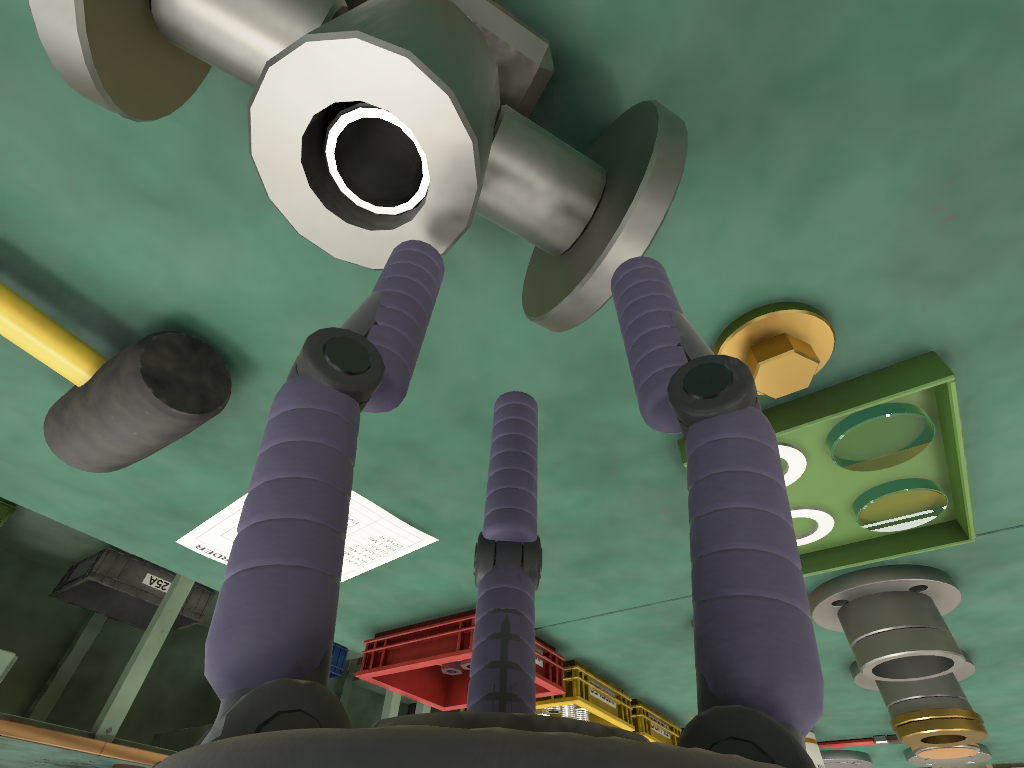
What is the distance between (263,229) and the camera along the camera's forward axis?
0.815 ft

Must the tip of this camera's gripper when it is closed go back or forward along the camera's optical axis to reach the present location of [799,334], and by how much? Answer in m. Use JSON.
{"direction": "forward", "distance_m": 0.137}

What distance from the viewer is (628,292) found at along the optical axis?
4.47 inches

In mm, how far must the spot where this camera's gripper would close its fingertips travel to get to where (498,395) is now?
193

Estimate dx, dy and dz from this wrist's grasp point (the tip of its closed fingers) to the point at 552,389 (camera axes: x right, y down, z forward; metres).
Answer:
(0.023, 0.013, 0.186)

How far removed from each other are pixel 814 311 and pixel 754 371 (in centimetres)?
4.2

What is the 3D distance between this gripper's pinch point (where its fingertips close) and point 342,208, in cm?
6.5

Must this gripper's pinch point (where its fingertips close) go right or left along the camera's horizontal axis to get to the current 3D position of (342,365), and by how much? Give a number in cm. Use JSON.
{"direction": "left", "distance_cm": 3.0}

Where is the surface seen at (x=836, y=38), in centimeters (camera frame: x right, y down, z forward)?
(12.0, -12.8, 18.5)

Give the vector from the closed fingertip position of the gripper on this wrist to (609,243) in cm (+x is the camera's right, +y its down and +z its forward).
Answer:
(2.7, -3.3, 2.2)

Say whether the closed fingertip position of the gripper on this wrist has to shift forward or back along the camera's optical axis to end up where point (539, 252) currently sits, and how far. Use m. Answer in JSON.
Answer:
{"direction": "forward", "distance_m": 0.088}

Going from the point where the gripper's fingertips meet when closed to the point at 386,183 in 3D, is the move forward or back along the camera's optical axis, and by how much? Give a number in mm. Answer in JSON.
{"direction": "forward", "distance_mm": 28}

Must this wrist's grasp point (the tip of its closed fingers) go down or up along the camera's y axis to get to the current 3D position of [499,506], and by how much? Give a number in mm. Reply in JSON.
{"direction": "down", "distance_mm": 40}

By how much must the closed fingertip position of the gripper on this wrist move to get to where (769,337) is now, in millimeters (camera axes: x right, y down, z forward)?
(135, -16, 139)

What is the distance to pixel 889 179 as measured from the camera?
21.8 cm

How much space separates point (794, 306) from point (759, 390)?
0.155 ft

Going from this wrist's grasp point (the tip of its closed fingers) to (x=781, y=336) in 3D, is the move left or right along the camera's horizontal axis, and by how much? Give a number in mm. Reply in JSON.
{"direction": "right", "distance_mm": 139}

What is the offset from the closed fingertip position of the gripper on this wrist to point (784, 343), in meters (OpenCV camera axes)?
(0.139, -0.012, 0.130)

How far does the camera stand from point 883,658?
1.409ft

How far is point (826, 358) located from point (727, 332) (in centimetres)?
5.8
